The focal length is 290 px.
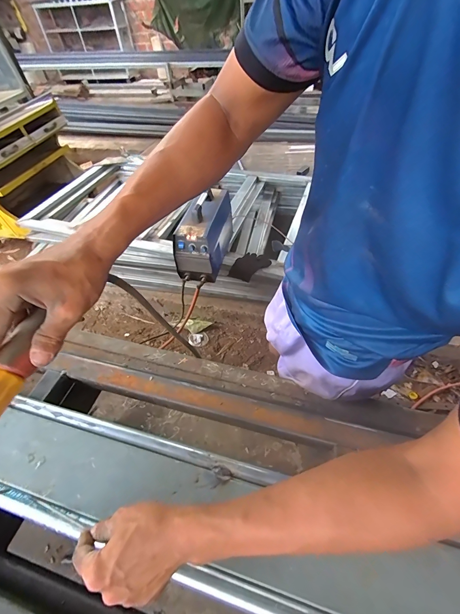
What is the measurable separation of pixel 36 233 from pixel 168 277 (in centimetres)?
84.7

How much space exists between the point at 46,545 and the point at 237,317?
1202 mm

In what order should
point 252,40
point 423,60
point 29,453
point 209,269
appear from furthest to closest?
point 209,269 → point 29,453 → point 252,40 → point 423,60

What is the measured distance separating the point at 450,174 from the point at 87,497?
497mm

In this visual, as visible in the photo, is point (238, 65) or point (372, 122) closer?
point (372, 122)

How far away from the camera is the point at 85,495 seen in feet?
1.237

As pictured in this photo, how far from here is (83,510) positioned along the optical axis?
0.366 meters

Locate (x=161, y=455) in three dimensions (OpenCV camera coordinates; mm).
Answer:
(-97, 209, 409)

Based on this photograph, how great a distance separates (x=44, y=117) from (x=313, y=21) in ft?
8.521

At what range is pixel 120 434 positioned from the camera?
1.411 ft

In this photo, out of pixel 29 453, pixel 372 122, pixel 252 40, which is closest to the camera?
pixel 372 122

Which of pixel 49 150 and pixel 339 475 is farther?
pixel 49 150

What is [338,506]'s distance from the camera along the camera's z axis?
0.254 meters

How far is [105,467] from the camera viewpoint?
0.400 m

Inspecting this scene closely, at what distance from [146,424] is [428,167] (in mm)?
615

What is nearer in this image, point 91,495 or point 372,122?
point 372,122

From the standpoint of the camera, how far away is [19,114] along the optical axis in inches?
78.64

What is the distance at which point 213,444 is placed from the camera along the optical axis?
570 mm

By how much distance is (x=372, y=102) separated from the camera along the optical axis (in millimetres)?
203

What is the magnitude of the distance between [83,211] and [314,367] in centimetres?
209.1

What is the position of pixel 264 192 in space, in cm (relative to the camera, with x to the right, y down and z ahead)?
(21.9, -73.4, 185.3)

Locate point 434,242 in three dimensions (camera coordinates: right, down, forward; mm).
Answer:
(141, -45, 200)

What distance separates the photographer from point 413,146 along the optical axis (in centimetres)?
18.6
